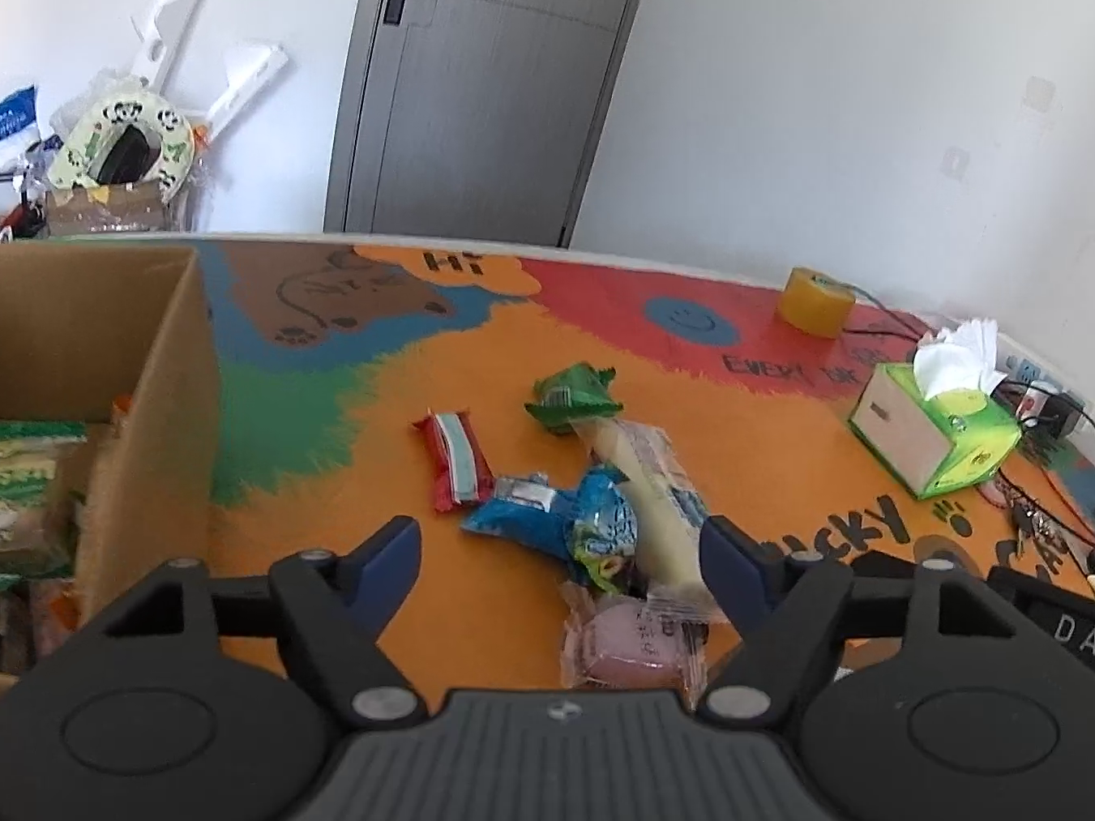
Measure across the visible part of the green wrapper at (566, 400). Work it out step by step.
Real span ≈ 4.9 cm
Endpoints: (529, 414), (611, 384)
Apparent span = √((611 − 529)² + (414 − 384)²) = 87 px
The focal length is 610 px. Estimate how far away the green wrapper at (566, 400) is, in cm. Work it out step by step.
Depth = focal length × real span / apparent span = 610 × 4.9 / 87 = 34.4 cm
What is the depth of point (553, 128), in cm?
188.5
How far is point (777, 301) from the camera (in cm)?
65.2
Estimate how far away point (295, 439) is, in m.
0.285
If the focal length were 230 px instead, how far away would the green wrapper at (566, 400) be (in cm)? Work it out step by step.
Depth = focal length × real span / apparent span = 230 × 4.9 / 87 = 13.0 cm
